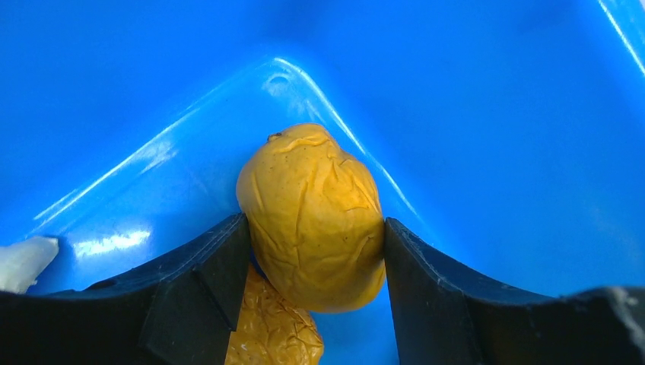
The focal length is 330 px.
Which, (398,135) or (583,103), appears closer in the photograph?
(583,103)

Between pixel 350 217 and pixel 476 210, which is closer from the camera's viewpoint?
pixel 350 217

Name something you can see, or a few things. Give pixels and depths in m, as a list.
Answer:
- blue tub (456, 114): 0.149 m

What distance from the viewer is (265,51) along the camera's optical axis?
17.8 cm

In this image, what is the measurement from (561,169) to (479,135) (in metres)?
0.035

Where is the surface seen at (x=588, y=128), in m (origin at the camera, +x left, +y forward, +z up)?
(-0.092, 0.115, 0.021)

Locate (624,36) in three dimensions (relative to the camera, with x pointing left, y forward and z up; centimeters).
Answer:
(-8.7, 9.6, 4.4)

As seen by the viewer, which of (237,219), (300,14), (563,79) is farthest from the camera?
(300,14)

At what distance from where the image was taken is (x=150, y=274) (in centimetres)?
8.1

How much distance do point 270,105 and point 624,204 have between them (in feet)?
0.535

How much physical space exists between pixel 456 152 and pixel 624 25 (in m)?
0.078

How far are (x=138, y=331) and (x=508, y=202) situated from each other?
0.526 ft

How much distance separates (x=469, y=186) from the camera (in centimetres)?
17.2

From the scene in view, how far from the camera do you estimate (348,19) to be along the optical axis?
154 mm

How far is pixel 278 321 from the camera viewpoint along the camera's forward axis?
15.3cm

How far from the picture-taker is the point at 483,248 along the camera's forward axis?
0.192 metres

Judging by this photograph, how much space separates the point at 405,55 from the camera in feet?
0.481

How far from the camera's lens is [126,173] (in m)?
0.154
